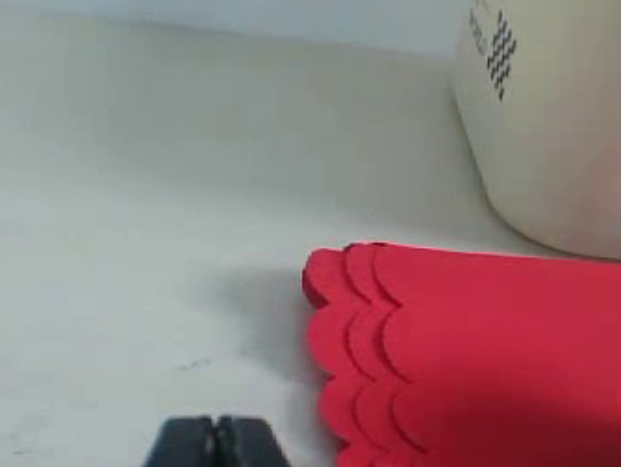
The distance from the camera to the point at (482, 343) is 15.8 in.
The z-distance from the camera to the point at (373, 245) is 16.7 in.
Measured from the camera, the farther of the point at (162, 43) and the point at (601, 188) is the point at (162, 43).
The 3D distance between the point at (542, 406) and the point at (482, 343) comes to 1.4 in.
